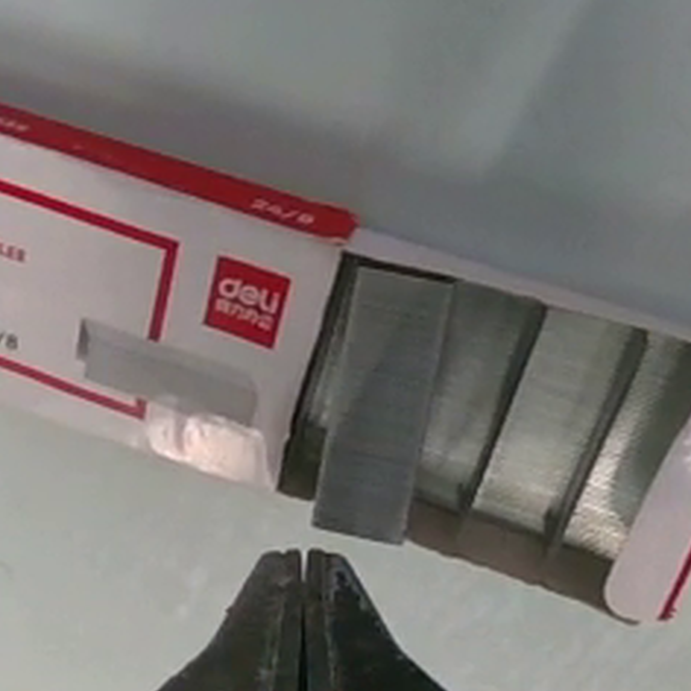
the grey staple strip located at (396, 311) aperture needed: 0.013 metres.
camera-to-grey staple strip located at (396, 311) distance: 0.144 metres.
